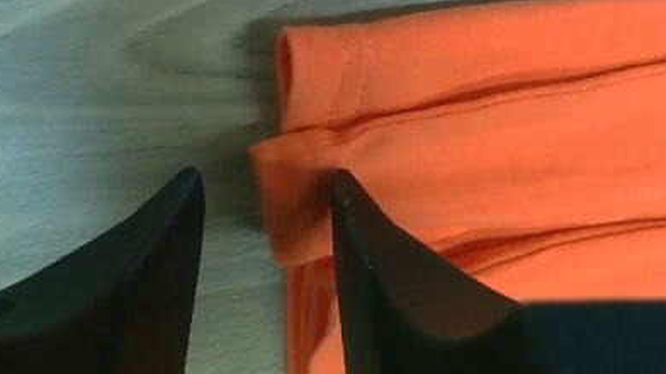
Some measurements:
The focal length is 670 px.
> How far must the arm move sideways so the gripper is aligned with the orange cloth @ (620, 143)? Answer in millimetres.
right: 89
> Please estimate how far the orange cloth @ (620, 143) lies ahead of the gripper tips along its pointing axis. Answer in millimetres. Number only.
16
